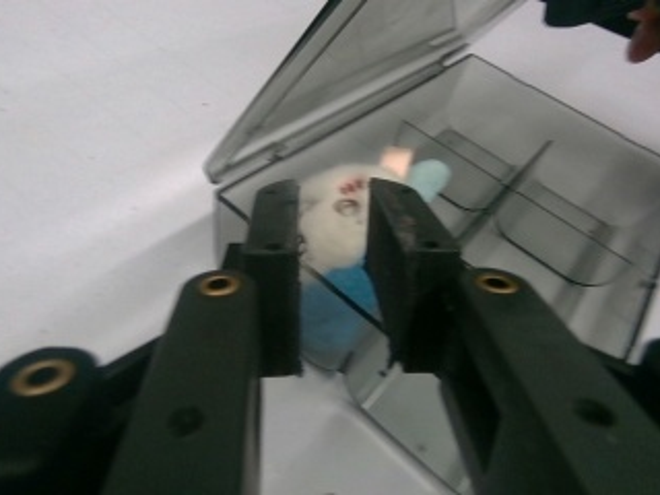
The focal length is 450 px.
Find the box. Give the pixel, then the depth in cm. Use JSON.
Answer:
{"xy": [555, 207], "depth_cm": 24.7}

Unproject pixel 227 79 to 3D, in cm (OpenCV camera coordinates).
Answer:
(-6.0, -9.8, 25.8)

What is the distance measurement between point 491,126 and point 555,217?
0.063 metres

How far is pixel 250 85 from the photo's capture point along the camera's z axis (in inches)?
10.20

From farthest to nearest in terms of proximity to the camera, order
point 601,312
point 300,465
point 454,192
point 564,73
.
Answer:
point 564,73 → point 454,192 → point 601,312 → point 300,465

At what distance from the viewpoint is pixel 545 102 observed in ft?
0.775

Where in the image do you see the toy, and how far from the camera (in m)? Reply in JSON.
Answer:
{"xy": [341, 213], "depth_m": 0.146}

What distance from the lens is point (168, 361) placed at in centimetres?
6.0

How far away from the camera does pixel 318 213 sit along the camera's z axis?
0.483 ft

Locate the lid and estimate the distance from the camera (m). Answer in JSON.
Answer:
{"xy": [368, 71], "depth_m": 0.181}

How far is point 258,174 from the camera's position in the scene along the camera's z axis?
5.92 inches

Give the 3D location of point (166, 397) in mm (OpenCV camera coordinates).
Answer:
(-20, 18, 54)

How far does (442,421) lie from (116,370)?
118 millimetres

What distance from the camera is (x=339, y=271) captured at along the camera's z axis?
141mm

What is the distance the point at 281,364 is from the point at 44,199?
0.146 meters

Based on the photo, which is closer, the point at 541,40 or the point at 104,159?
the point at 104,159

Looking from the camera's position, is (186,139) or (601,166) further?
(601,166)

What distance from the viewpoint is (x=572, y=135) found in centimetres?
24.0

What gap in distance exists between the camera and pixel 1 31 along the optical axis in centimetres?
24.0

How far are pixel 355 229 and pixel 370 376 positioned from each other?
0.166 ft
